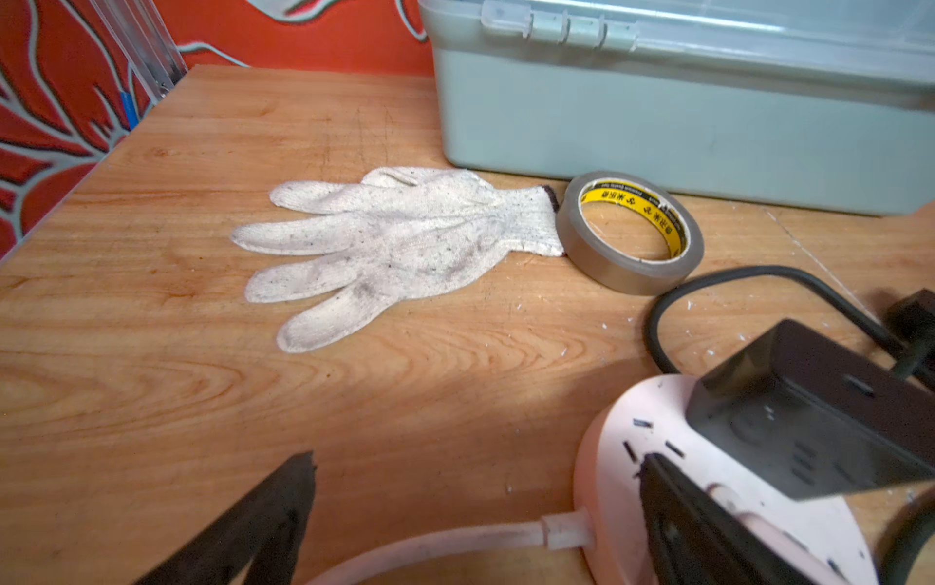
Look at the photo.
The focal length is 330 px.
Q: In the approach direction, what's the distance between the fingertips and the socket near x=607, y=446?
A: 29 mm
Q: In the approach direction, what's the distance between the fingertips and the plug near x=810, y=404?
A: 12 mm
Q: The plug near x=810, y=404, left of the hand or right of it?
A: Right
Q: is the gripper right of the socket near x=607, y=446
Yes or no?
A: No
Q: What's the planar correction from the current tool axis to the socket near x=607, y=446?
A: 56 mm to the right, then 28 mm down
